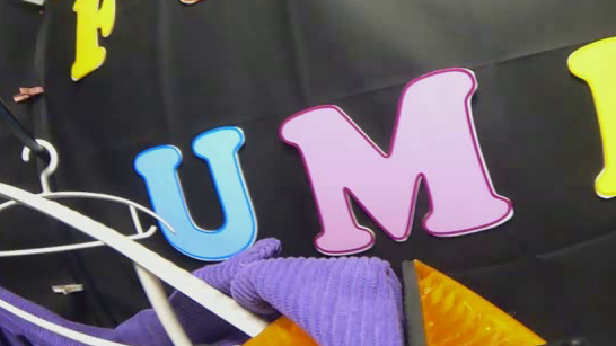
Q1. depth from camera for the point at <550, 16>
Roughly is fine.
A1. 41cm.

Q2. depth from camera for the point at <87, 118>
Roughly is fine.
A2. 84cm.

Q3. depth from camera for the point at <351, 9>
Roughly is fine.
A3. 55cm.

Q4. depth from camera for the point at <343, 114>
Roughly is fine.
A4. 56cm.

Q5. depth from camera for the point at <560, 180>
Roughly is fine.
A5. 43cm.

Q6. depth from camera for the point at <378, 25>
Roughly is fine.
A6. 53cm.

